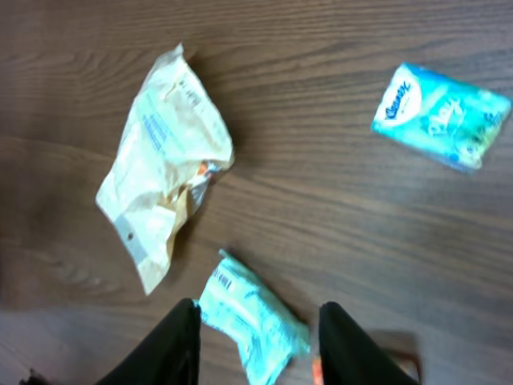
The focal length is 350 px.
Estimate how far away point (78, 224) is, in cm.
46.4
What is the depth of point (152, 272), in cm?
36.0
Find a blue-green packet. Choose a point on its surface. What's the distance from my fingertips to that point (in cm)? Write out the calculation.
Where the fingertips would meet: pixel (267, 318), depth ≈ 9.5 cm
Blue-green packet: pixel (440, 116), depth ≈ 22.3 cm
Ahead = object depth - fingertip depth = 22.3 - 9.5 = 12.8 cm
Right of the fingertips ≈ 11.2 cm
Down from the fingertips ≈ -8.3 cm
Distance = √(ahead² + right² + down²) = √(12.8² + 11.2² + (-8.3)²) = 18.9 cm
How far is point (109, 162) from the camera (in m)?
0.427
